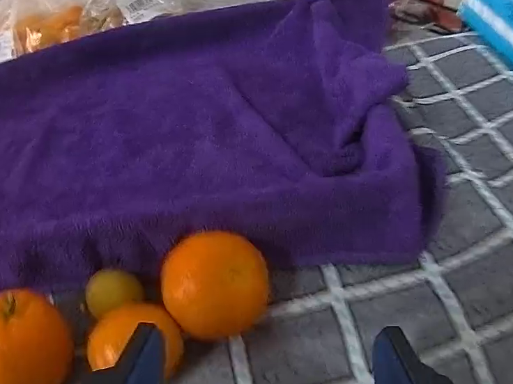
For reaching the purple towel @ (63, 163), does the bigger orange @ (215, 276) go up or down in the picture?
Up.
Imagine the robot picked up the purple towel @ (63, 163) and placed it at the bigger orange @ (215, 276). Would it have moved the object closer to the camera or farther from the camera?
Closer.
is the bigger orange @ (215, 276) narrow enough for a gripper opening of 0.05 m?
Yes.
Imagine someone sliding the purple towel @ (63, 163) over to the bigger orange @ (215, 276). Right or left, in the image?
Right.
